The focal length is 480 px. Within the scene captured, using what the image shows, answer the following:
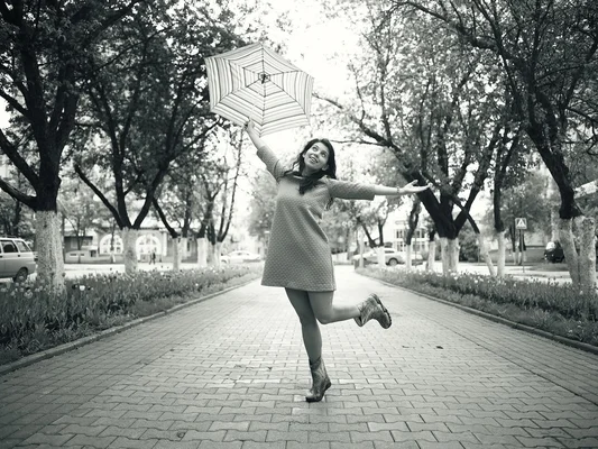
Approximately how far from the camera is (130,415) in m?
3.63

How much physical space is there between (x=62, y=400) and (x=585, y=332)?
6507 mm

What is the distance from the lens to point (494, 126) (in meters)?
14.9

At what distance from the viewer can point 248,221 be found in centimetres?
5348

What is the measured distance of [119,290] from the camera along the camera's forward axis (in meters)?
9.87

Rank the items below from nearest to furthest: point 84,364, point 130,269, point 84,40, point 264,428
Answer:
point 264,428 → point 84,364 → point 84,40 → point 130,269

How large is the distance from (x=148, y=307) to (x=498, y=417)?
7.69 metres

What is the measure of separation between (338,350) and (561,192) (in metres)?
7.35

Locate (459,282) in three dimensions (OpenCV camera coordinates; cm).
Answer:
(479, 172, 1438)

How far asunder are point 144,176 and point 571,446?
51.4 feet

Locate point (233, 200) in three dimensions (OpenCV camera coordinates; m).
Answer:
(-3.66, -1.36, 27.11)

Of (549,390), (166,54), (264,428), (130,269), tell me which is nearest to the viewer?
(264,428)

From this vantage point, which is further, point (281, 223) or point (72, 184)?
point (72, 184)

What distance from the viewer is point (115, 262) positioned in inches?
1844

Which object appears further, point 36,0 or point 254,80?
point 36,0

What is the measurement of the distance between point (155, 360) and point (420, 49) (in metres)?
11.1

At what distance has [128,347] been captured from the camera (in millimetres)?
6589

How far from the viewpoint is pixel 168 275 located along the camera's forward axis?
14028 millimetres

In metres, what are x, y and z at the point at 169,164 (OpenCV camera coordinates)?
(-4.63, -2.16, 17.30)

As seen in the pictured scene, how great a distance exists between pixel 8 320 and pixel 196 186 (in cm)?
1893

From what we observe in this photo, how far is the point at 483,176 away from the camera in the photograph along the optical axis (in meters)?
16.7

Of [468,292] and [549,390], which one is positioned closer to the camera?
[549,390]

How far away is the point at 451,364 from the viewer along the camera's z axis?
18.3 ft
